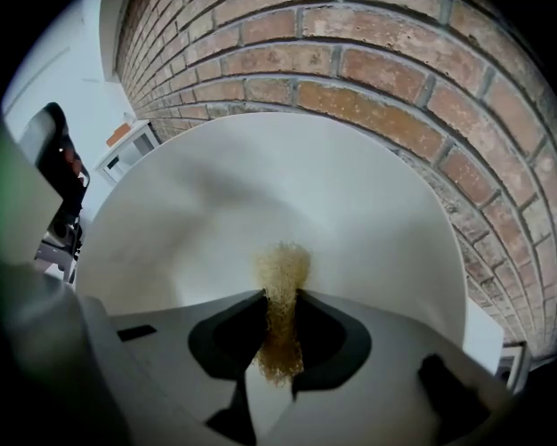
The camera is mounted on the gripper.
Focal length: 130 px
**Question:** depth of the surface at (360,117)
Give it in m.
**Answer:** Approximately 0.150 m.

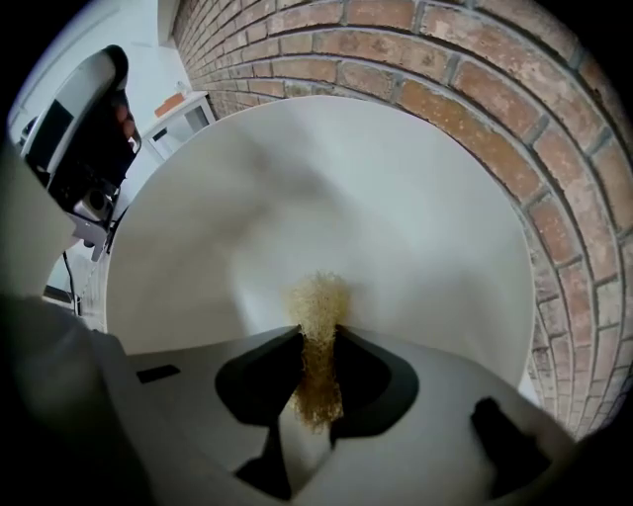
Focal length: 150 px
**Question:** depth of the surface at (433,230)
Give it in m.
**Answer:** Approximately 0.119 m.

